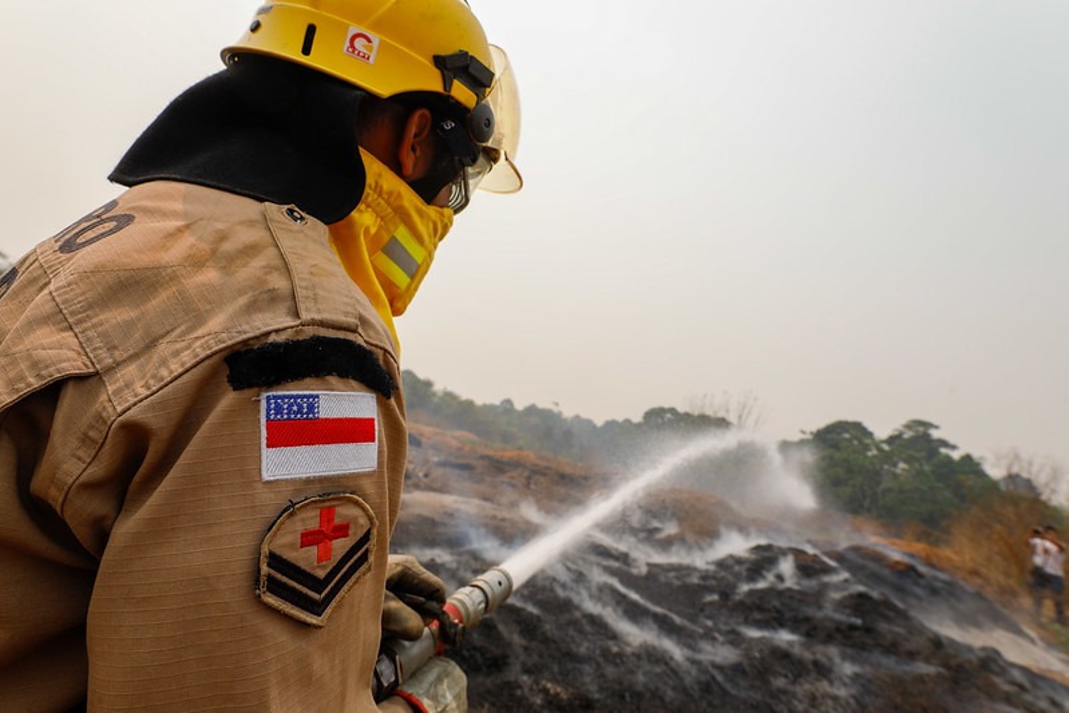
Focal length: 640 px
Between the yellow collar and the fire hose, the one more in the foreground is the yellow collar.
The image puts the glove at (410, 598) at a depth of 83.7 centimeters.
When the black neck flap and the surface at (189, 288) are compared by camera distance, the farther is the black neck flap.
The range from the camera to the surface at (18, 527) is 42.8 centimeters.
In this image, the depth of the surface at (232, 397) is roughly 42.2 centimeters.
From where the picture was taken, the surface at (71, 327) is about 44.3 centimeters away.
